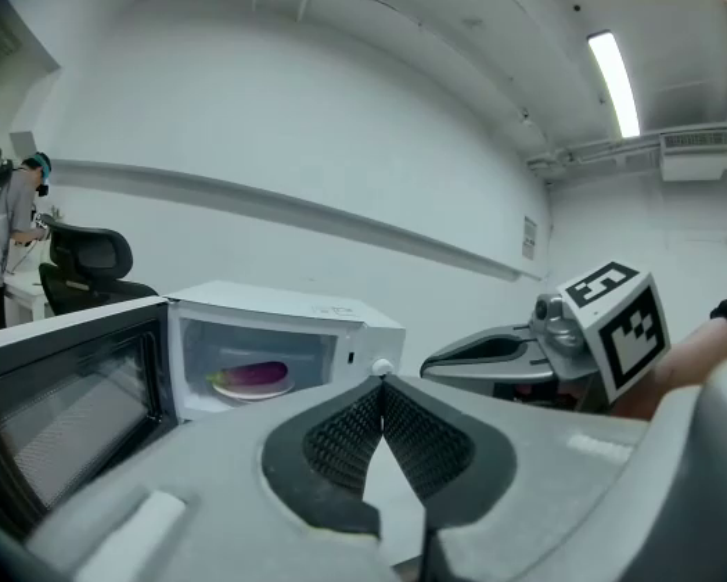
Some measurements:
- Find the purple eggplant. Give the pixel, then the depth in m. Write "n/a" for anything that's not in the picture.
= 258,376, 0.43 m
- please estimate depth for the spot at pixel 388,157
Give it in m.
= 1.41
